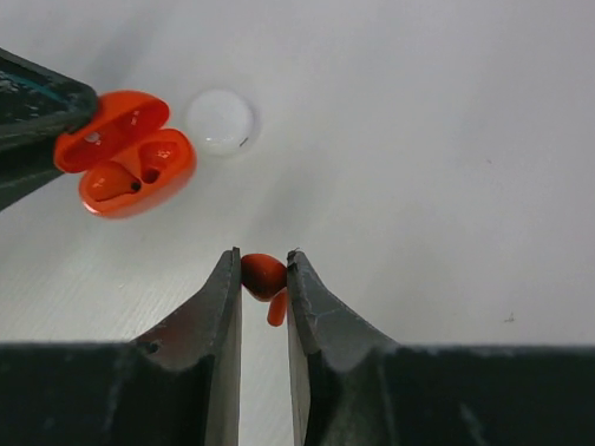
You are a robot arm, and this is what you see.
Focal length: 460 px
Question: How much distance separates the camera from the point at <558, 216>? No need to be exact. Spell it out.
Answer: Three hundred seventeen millimetres

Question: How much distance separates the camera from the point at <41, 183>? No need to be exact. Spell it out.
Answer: One hundred eighty-seven millimetres

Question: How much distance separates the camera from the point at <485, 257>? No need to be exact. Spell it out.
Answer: Three hundred eleven millimetres

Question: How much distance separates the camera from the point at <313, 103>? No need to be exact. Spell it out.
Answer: Three hundred thirty-nine millimetres

